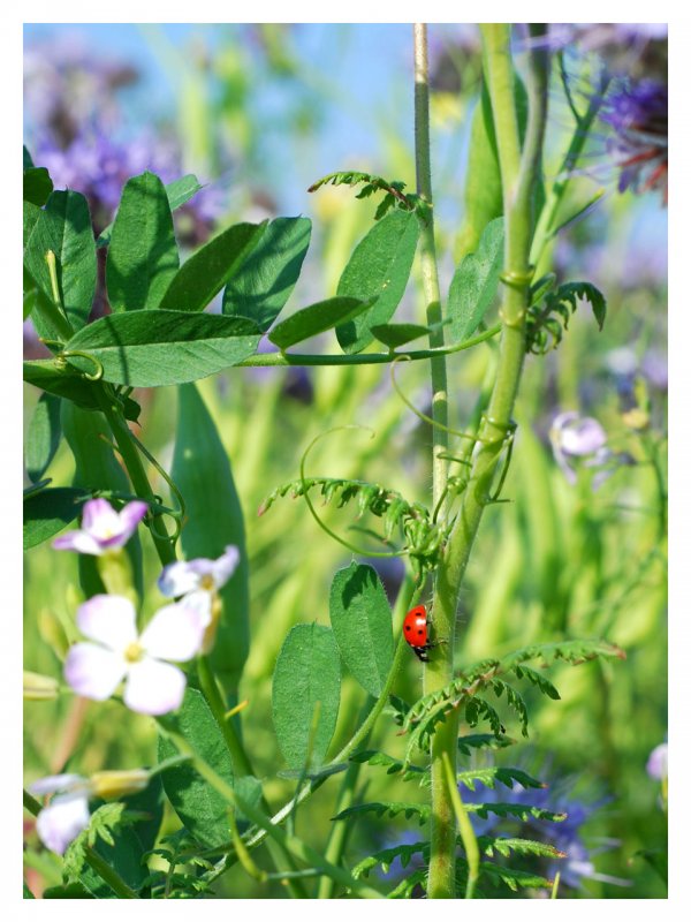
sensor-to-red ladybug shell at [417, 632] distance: 7.6 inches.
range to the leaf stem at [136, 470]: 7.7 inches.
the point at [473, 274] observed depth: 8.2 inches.
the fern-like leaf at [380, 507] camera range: 7.3 inches.
